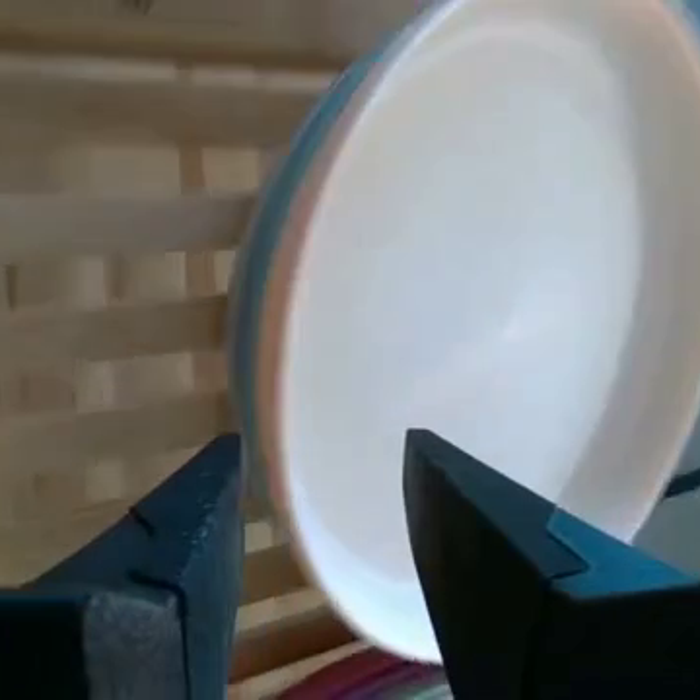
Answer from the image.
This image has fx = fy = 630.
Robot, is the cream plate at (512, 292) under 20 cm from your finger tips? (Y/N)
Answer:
Y.
